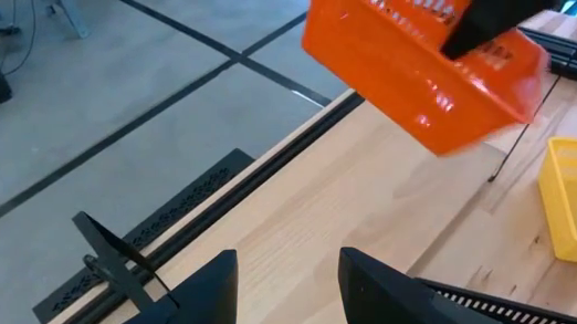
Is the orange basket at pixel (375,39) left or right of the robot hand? Pretty sure it's right.
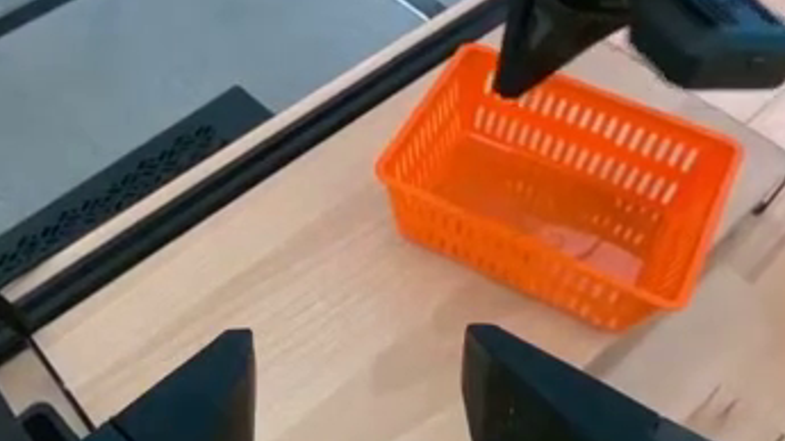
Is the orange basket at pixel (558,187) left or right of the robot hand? Pretty sure it's right.
